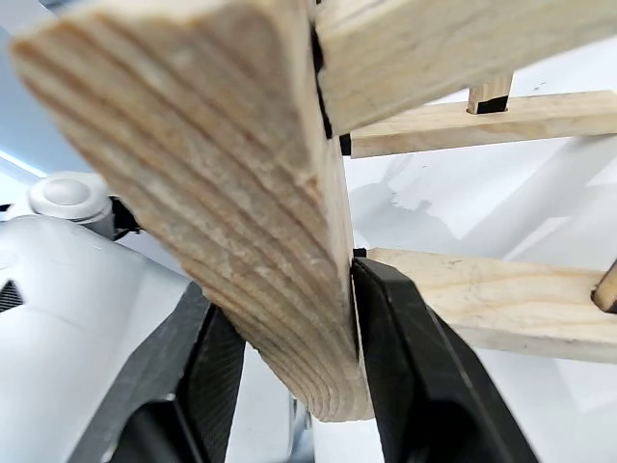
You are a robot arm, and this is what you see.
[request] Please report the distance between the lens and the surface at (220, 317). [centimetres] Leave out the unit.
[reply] 6.6
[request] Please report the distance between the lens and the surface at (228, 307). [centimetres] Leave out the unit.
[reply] 6.6
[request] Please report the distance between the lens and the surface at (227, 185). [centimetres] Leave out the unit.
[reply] 5.3
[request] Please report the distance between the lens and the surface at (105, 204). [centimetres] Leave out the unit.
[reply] 30.5
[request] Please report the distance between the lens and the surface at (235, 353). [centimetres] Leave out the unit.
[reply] 7.4
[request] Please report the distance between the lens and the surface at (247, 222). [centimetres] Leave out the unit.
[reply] 5.6
